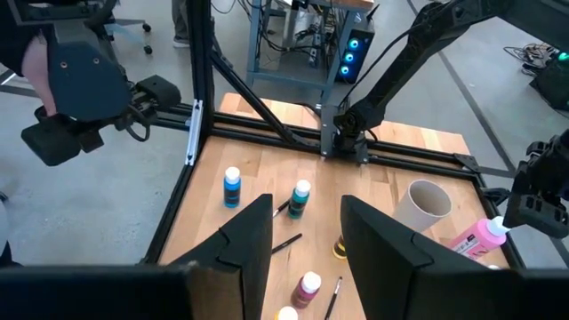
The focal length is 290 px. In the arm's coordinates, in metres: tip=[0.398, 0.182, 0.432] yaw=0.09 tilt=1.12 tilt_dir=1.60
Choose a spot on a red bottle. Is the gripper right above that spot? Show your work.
Red bottle: at (307, 289)
Where the gripper would land: below the image
Gap right in the image ≈ 0.069 m
Gap up in the image ≈ 0.095 m
Image right, in the arm's axes = (cos(yaw), sin(yaw)) = (cos(0.09), sin(0.09)) = (0.996, 0.090)
Image up, in the arm's axes = (-sin(yaw), cos(yaw)) = (-0.090, 0.996)
Move = gap right * image right + gap up * image up = 0.069 * (0.996, 0.090) + 0.095 * (-0.090, 0.996) = (0.060, 0.101) m
Target = tip + move = (0.398, 0.182) + (0.060, 0.101) = (0.458, 0.283) m
Distance to move = sqrt(0.060^2 + 0.101^2) = 0.117 m
Lined up (within 0.02 m)? 0.117 >= 0.02, so no
